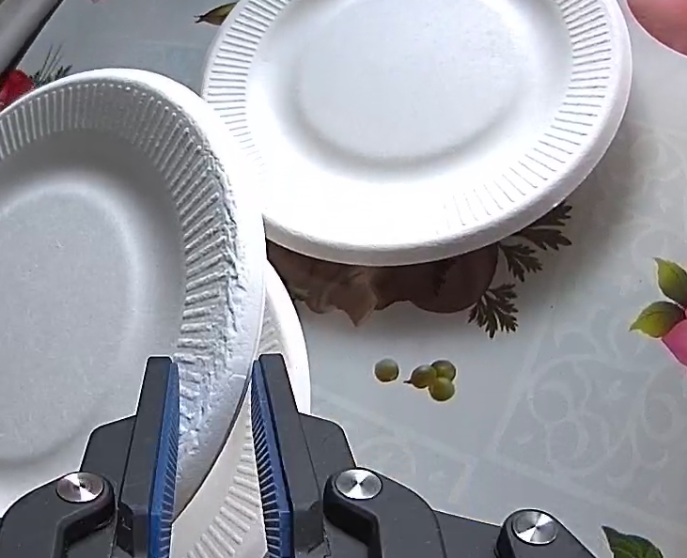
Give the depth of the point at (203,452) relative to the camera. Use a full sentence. Relative to the camera, the point at (203,452) sits at a depth of 11.9 centimeters.
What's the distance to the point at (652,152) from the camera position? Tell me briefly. The point at (652,152) is at a depth of 18.1 centimeters.
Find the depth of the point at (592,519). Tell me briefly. The scene depth at the point at (592,519) is 14.5 centimeters.
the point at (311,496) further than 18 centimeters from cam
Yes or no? no
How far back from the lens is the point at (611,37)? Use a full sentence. In camera coordinates, the point at (611,37) has a depth of 18.0 centimeters.
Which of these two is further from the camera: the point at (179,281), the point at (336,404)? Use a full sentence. Seen from the camera, of the point at (179,281) and the point at (336,404) the further one is the point at (336,404).
